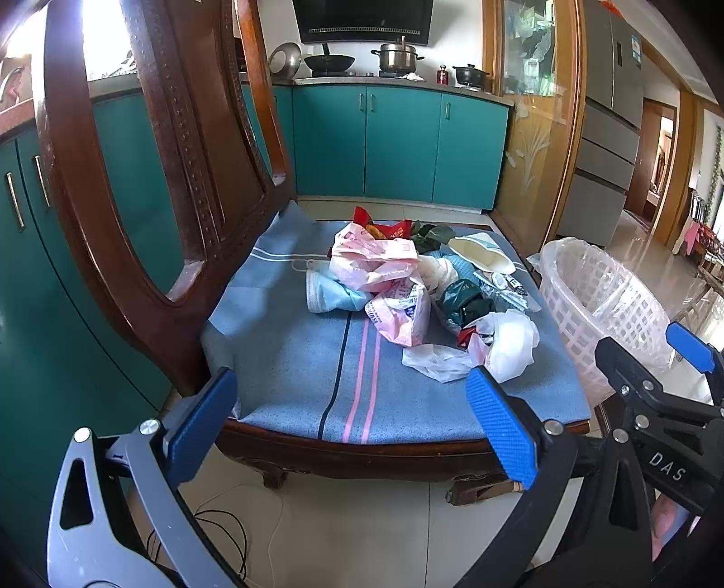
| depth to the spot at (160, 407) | 0.630 m. |
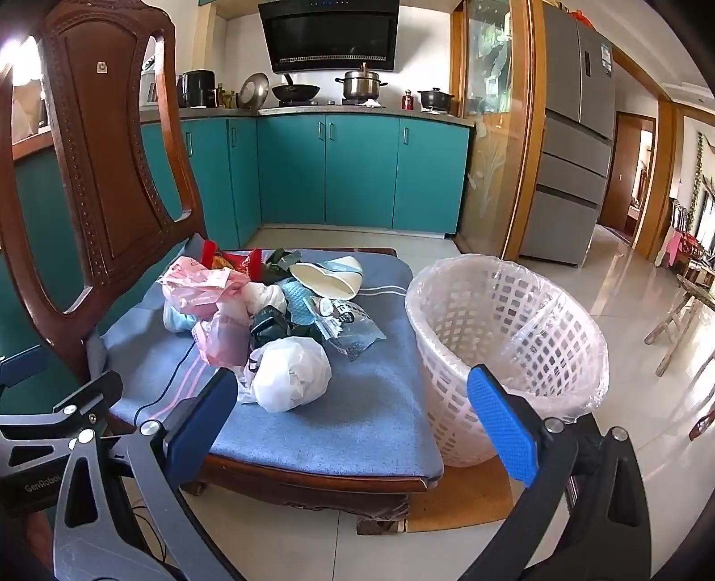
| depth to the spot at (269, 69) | 1.399 m. |
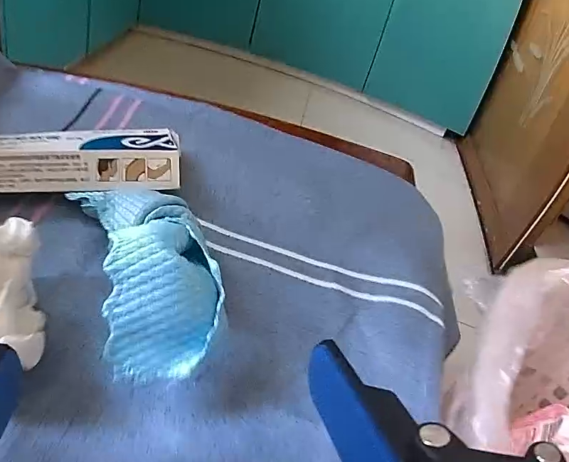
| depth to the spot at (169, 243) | 0.148 m. |
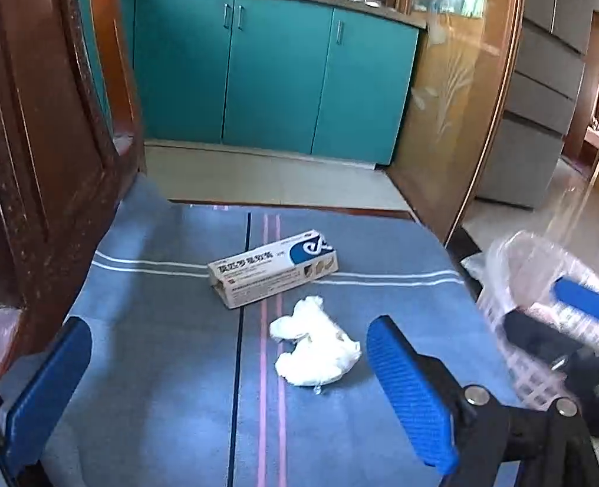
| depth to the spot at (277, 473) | 0.235 m. |
